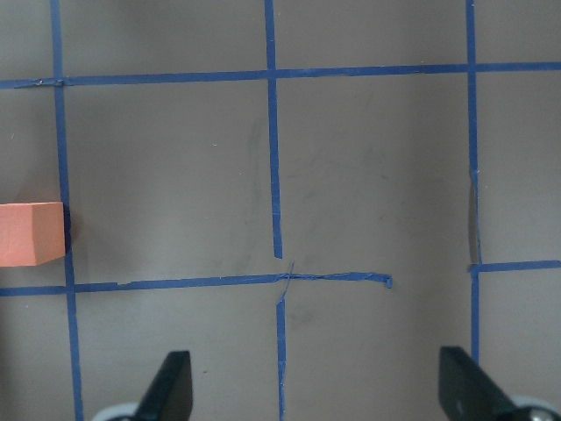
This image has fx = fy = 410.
Query: How far away along the pointing direction is the orange block from the gripper fingertips, in inches? Reply in plain English.
Result: 9.8 inches ahead.
Query: Quick one: lateral offset from the jaws to the orange block, in inches? Reply in plain English.
Result: Probably 10.5 inches left.
Query: How much higher or lower than the tool line is the orange block, as seen by the wrist camera, in inches? Reply in plain English.
Result: Move 0.6 inches up.
